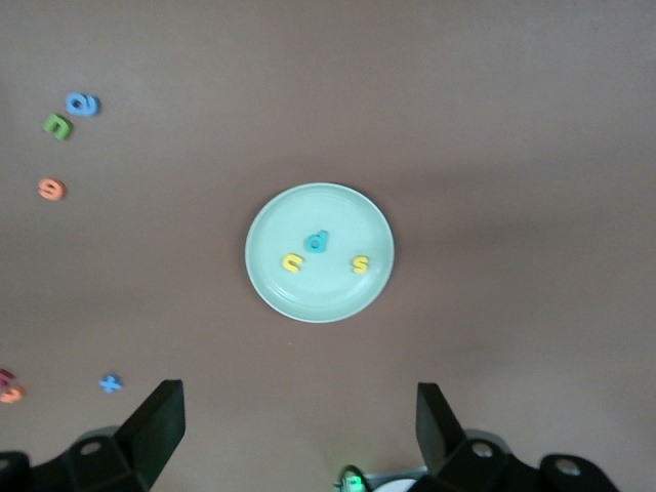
estimated depth of the point at (x=463, y=36) = 48.5cm
depth reading for the point at (x=551, y=439) = 69.4cm
deeper object, the point at (x=57, y=371) vs the point at (x=201, y=62) = the point at (x=57, y=371)
real distance the point at (x=578, y=141) to the point at (x=463, y=36) = 21.5cm
the point at (x=551, y=439)–the point at (x=304, y=284) distance = 53.0cm
the point at (x=578, y=141) distance from viewpoint = 53.5cm
